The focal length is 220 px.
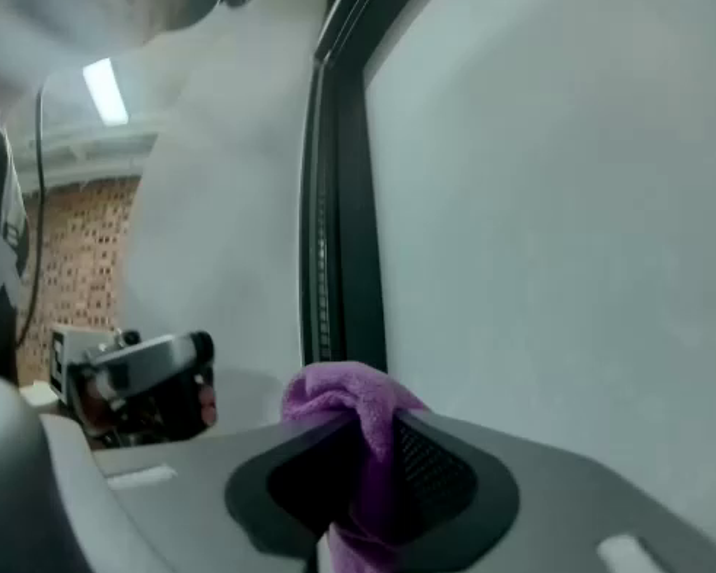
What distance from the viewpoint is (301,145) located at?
393 mm

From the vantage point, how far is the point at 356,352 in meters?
0.26

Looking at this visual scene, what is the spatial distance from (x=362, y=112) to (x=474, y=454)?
0.48 meters

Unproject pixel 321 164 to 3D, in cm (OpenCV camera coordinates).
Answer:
(-5.7, -18.5, 31.2)

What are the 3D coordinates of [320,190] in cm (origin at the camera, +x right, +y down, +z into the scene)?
(-5.5, -13.7, 30.1)

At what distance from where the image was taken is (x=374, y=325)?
27.7cm

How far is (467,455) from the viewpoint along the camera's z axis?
0.172 feet

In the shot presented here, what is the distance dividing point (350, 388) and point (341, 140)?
1.207 feet

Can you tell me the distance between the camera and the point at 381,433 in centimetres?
9.0

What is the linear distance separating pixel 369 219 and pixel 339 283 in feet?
0.35

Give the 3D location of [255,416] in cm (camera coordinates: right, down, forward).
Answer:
(-15.7, 19.2, 28.8)

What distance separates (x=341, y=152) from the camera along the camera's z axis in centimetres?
32.2

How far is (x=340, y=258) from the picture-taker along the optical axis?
28.2 cm

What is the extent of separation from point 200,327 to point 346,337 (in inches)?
8.74

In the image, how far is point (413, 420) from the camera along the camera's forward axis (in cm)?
8.4

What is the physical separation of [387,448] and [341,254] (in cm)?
23.2

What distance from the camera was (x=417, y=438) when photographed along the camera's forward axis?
74 millimetres
